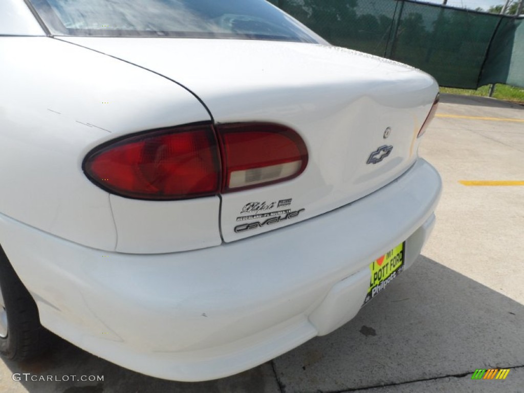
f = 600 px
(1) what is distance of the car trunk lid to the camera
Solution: 1.53 m
